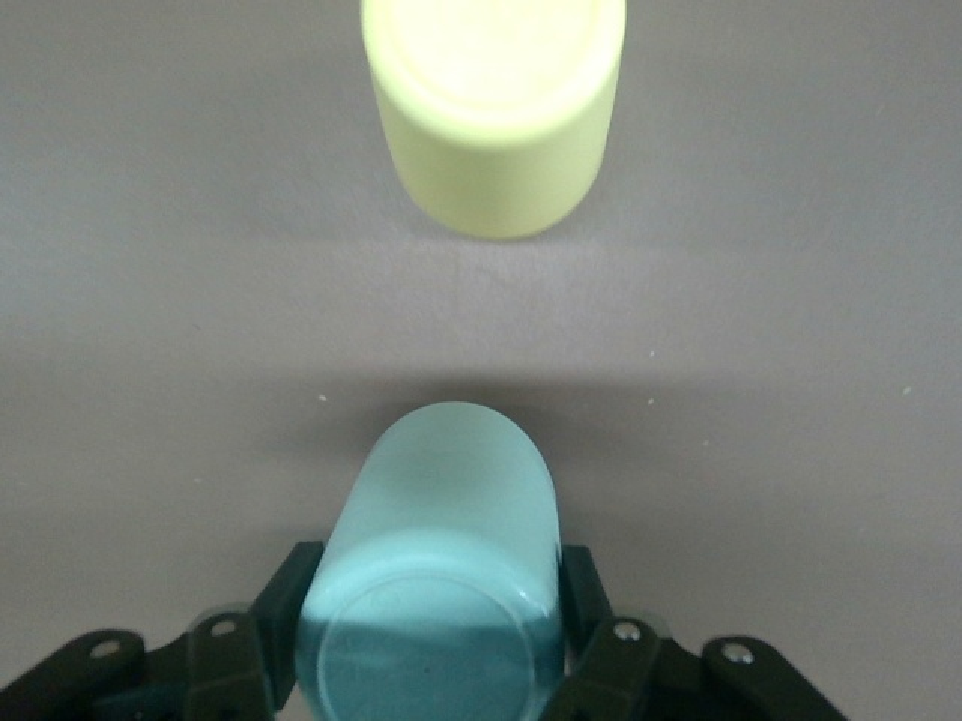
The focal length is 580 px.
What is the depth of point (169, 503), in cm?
21.7
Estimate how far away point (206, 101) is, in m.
0.21
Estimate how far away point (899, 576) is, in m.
0.21
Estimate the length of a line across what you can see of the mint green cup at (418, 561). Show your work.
Physical span ≈ 5.6 cm
Opposite edges: (320, 561), (558, 561)
Span in pixels = 558 − 320 = 238 px
